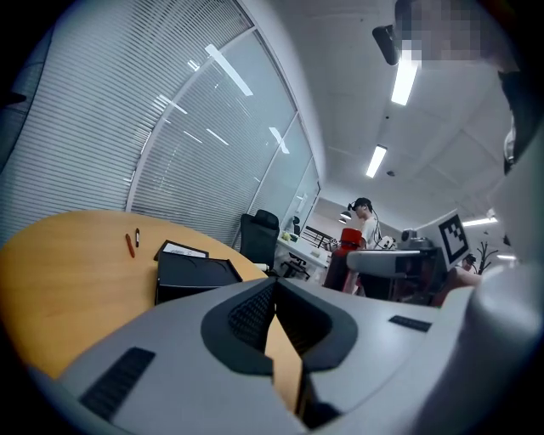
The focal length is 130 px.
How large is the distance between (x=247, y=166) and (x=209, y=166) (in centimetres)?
41.3

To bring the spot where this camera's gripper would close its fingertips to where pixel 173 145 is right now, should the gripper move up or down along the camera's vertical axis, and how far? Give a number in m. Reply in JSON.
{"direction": "up", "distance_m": 0.491}

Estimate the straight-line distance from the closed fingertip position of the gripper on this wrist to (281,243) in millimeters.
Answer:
1478

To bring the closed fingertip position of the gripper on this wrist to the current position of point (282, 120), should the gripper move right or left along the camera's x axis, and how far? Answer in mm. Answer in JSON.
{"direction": "right", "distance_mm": 100}

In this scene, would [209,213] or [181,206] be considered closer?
[181,206]

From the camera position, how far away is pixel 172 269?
0.915ft

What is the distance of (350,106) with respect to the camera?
72.90 inches

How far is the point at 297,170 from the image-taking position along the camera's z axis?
2.111 meters

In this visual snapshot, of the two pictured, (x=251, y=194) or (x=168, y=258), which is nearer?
(x=168, y=258)

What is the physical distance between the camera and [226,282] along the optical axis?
35.4 centimetres

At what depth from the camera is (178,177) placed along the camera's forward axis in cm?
72.9

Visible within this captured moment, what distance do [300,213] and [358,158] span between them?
2266 mm

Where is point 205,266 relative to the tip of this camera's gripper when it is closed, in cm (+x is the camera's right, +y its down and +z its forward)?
(-22.9, 10.9, 26.4)

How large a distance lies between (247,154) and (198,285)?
1145 mm

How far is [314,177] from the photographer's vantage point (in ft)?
10.053

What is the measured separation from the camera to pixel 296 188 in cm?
234.6

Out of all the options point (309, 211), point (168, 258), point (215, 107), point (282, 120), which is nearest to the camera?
point (168, 258)

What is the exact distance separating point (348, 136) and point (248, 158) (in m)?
2.896

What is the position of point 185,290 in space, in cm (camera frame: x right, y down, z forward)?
(-21.6, 18.2, 25.5)

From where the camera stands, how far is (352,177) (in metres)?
3.731

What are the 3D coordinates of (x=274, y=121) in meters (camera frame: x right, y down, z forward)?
(0.009, -1.023, 1.201)

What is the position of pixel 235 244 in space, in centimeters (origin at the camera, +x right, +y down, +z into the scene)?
(-46.3, 34.3, 153.5)

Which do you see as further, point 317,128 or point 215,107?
point 317,128

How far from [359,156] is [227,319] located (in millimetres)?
4060

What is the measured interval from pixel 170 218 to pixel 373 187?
483.2 cm

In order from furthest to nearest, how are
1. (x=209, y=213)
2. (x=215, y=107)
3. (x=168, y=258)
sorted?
1. (x=209, y=213)
2. (x=215, y=107)
3. (x=168, y=258)

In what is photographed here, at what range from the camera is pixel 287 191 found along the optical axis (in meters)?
2.112
